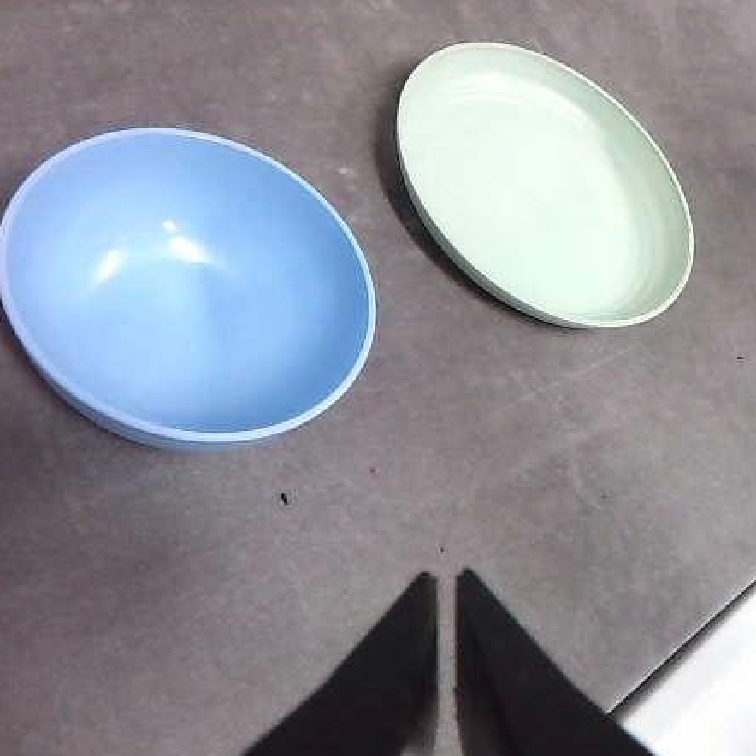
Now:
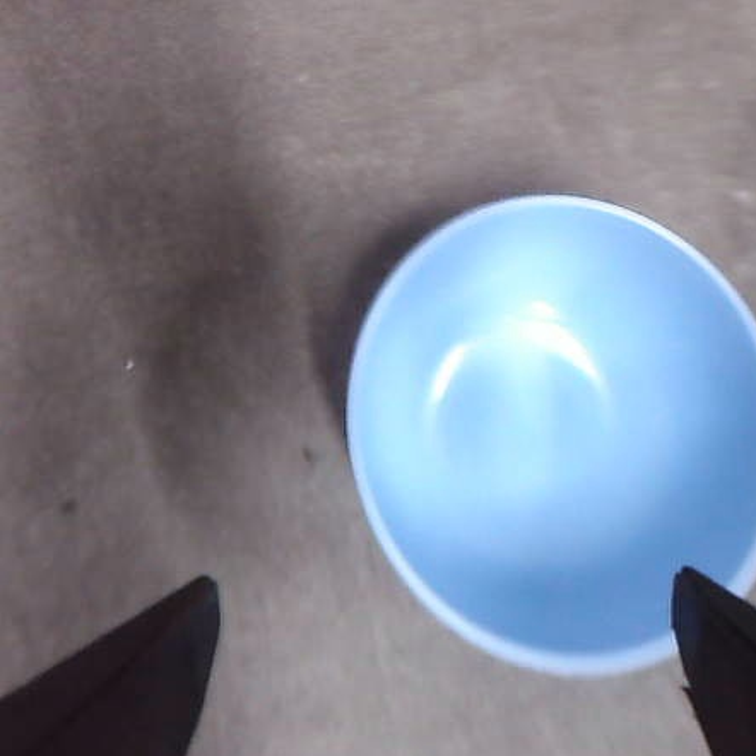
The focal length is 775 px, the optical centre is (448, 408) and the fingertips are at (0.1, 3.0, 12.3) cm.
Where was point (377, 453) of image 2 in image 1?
[37, 316]
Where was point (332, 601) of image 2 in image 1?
[21, 480]
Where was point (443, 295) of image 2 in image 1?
[83, 205]
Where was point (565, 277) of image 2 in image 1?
[189, 201]
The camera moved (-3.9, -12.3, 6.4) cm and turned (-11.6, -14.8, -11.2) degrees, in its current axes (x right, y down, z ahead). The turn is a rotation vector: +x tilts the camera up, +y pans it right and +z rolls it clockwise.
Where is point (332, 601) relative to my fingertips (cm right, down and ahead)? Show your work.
In image 1: (21, 480)
Lens distortion: small
Without the rotation = (21, 480) rotated by (11.6, 14.8, 11.2) degrees = (260, 265)
Disparity in y = 265 − 601 = -336 px
Pixels from centre = 265 − 408 = -143 px
Depth = (focal length × move down − pixels from centre × move ahead) ÷ disparity = (775 × (-12.3) − (-143) × 6.4) ÷ (-336) = (-9532.5 − (-915.2)) ÷ (-336) = -8617.3 ÷ (-336) = 25.6 cm
Right of the camera = (x − centre x) × depth ÷ focal length = (332 − 448) × 25.6 ÷ 775 = -3.8 cm
Down from the camera = (y − centre y) × depth ÷ focal length = (601 − 408) × 25.6 ÷ 775 = 6.4 cm
Offset = (right, down, depth) − fingertips = (-3.8, 6.4, 25.6) − (0.1, 3.0, 12.3) = (-3.9, 3.4, 13.3) cm
If I closed now, would that point be between the fingertips? no
